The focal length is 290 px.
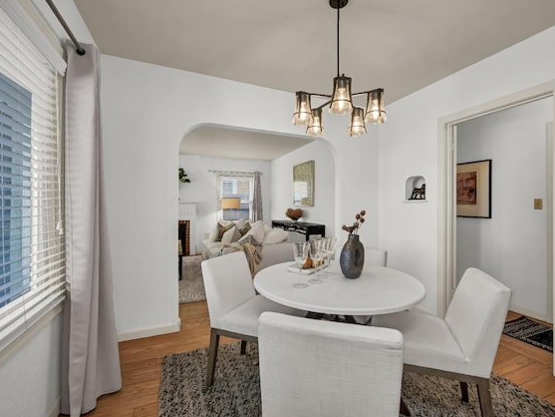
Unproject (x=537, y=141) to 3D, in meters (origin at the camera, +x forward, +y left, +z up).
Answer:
(2.86, -2.68, 0.69)

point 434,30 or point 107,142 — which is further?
point 107,142

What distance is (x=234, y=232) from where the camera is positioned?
5169mm

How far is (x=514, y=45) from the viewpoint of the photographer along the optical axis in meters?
2.15

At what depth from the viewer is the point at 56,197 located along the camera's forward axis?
5.49 ft

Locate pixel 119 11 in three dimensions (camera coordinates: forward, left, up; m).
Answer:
(1.92, 1.01, 1.27)

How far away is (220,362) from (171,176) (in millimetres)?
1621

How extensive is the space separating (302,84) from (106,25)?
5.47 feet

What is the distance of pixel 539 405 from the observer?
161 centimetres

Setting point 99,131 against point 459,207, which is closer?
point 99,131

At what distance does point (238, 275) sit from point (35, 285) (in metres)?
1.12

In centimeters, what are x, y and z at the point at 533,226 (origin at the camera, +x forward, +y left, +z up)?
(290, -268, -19)

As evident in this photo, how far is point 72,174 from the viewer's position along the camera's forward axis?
1.64m

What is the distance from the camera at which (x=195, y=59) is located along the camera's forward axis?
8.25ft

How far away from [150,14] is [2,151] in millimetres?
1309

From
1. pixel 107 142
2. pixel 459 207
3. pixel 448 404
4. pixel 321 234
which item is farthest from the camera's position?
pixel 321 234

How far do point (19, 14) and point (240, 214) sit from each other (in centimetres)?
659

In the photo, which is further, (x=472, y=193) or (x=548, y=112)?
(x=472, y=193)

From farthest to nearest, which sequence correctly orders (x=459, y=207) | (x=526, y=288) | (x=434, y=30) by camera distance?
(x=459, y=207)
(x=526, y=288)
(x=434, y=30)

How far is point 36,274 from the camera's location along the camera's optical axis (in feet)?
4.84

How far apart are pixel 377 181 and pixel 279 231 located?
155cm

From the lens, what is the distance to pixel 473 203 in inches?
135

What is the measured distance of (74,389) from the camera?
1.60 metres
